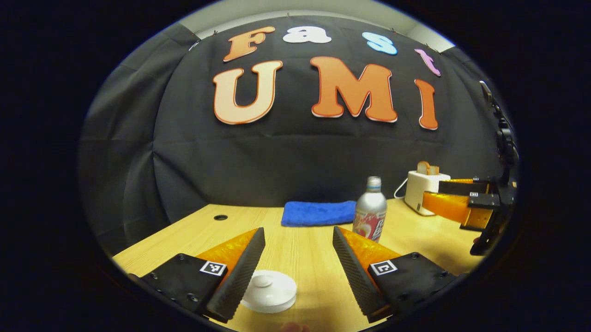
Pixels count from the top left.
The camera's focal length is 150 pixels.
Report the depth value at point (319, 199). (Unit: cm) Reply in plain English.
Close to 59.6 centimetres.
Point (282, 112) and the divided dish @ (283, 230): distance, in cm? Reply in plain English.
I can't answer that: there isn't a divided dish in the photo.
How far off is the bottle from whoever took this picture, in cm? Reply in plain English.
The camera is 21.9 centimetres from the bottle.
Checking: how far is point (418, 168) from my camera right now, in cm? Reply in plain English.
Around 46.5 centimetres.
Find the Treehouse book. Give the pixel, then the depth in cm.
I'd need a view that shows the Treehouse book, and this one doesn't.
